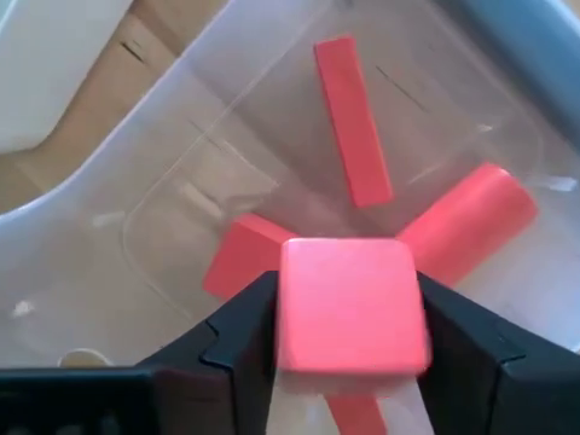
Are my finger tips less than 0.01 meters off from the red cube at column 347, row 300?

No.

